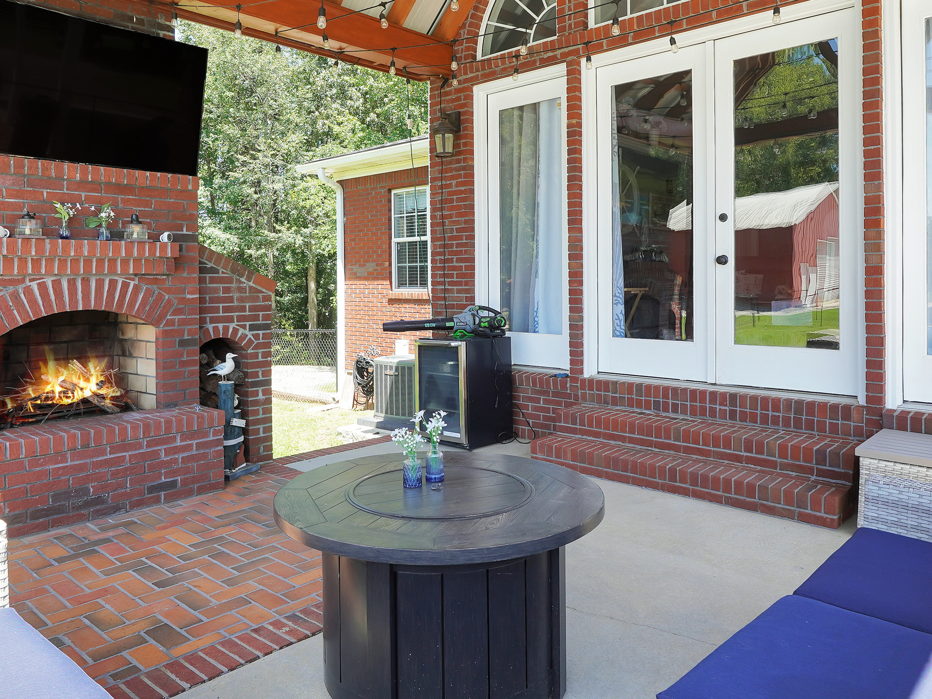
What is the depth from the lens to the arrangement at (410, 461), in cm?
261.3
